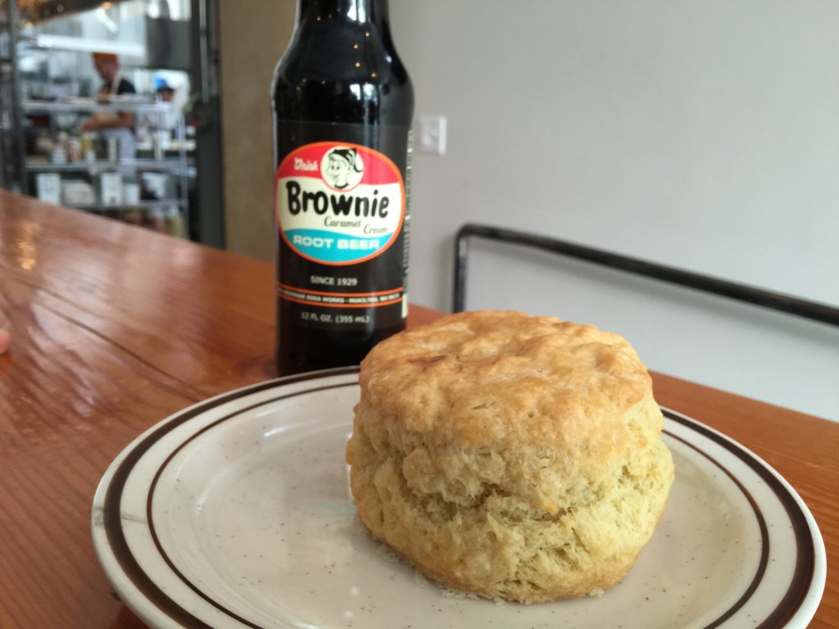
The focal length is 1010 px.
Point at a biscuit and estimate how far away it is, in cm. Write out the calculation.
Position in the image: (510, 454)
Edge pixels: (356, 409), (666, 500)
Size in pixels = sqrt((666 - 356)^2 + (500 - 409)^2) = 323 px
True size: about 9.5 cm
Depth = focal length * true size / size in pixels = 1010 * 9.5 / 323 = 29.7 cm
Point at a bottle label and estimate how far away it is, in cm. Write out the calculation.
Position in the image: (342, 226)
Edge pixels: (340, 124), (345, 330)
Size in pixels = sqrt((345 - 340)^2 + (330 - 124)^2) = 206 px
True size: about 8.0 cm
Depth = focal length * true size / size in pixels = 1010 * 8.0 / 206 = 39.2 cm
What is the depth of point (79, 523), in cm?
31.2
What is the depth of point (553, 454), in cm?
28.5
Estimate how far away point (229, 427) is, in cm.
35.1
